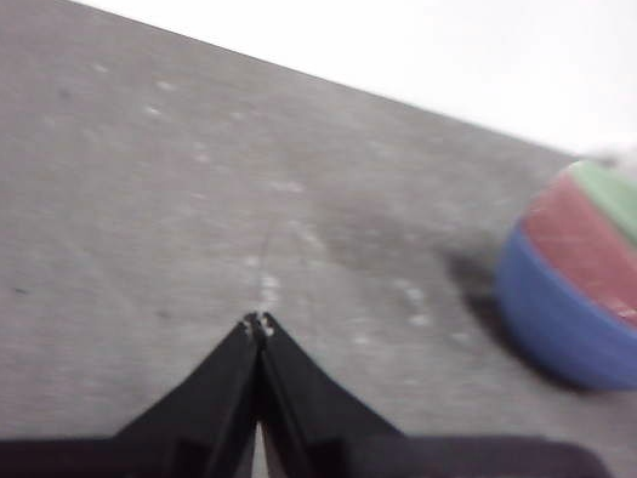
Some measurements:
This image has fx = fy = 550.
With respect to the gripper, is the blue bowl located at [566, 331] located on the left or on the right? Answer in a sentence.
To grasp the blue bowl located at [566, 331], the jaws have to slide right.
Teleop check — nudging the hand 40 cm forward, would it still be short of the blue bowl located at [566, 331]?
no
